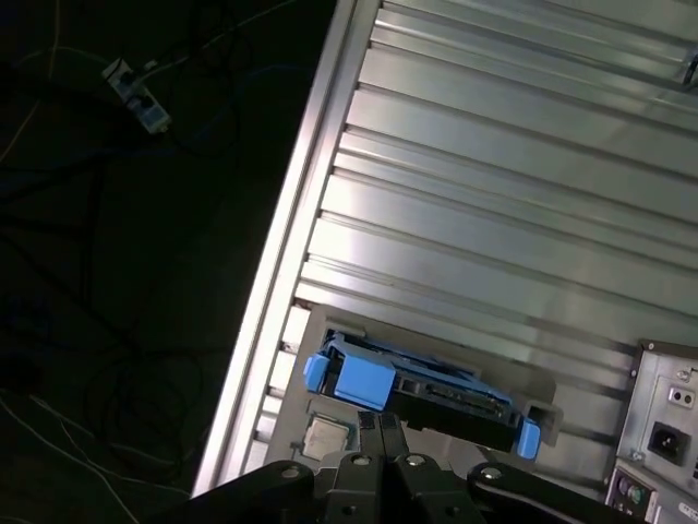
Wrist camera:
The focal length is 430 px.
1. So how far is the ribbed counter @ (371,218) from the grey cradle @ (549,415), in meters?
0.212 meters.
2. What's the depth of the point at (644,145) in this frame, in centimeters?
38.0 centimeters.
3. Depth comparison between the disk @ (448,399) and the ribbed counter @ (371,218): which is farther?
The ribbed counter.
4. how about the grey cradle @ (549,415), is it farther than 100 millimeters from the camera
Yes.
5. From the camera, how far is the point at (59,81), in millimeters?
1214 millimeters.
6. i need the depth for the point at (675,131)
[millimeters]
380 millimeters.
